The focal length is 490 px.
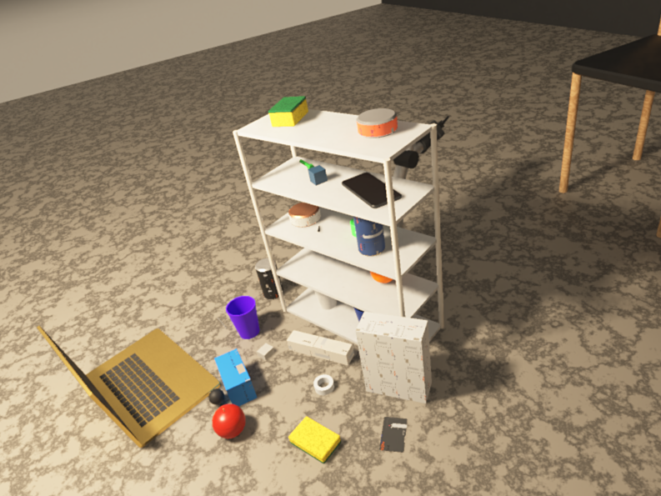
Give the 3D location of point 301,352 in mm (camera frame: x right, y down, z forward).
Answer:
(-80, 286, 1356)

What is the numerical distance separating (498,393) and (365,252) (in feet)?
1.48

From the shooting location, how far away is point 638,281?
138.3 centimetres

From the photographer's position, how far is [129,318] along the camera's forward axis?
1.61 meters

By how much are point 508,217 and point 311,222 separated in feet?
2.62

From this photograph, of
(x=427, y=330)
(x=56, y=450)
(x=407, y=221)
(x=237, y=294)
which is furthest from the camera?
(x=407, y=221)

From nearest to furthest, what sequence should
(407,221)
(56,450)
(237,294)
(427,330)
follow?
(427,330)
(56,450)
(237,294)
(407,221)

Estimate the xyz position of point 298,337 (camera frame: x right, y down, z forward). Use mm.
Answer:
(-87, 245, 1356)

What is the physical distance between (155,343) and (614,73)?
61.86 inches

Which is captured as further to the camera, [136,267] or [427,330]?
[136,267]

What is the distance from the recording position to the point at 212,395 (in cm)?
123.7

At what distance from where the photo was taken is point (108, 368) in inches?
55.59

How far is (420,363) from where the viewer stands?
108.7 centimetres

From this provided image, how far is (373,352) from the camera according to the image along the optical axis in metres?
1.12

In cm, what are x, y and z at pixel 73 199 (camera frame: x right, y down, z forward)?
(-128.2, -24.1, 246.7)

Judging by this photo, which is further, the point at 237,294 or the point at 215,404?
the point at 237,294

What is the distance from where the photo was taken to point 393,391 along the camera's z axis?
3.873 feet

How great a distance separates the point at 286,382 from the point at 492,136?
1597 millimetres

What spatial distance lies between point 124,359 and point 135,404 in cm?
19.2

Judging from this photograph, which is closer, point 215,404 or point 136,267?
point 215,404

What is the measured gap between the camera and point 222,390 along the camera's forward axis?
4.130ft

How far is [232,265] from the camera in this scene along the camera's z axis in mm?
1765

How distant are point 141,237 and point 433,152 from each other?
1407mm
